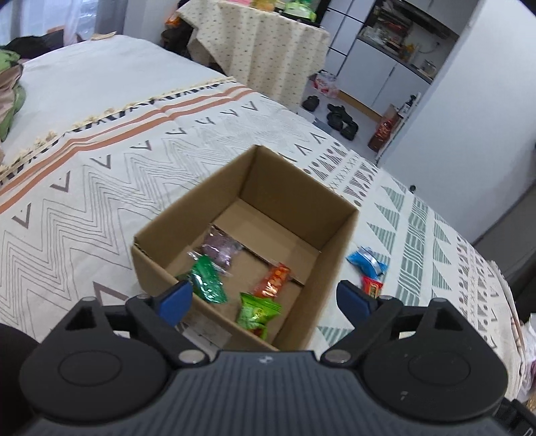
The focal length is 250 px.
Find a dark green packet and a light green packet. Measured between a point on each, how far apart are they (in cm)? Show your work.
Dark green packet: at (208, 280), depth ≈ 21.8 cm
Light green packet: at (256, 312), depth ≈ 22.5 cm
Gap in the image plane ≈ 5.4 cm
Depth gap = 22.5 - 21.8 = 0.7 cm
Distance = sqrt(gap in the image plane^2 + depth gap^2) = sqrt(5.4^2 + 0.7^2) = 5.4 cm
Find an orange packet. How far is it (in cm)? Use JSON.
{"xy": [273, 280], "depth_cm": 26.4}
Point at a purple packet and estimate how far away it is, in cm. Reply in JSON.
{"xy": [219, 250], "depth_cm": 26.3}
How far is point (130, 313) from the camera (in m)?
0.078
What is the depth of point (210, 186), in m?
0.242
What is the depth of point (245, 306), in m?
0.229
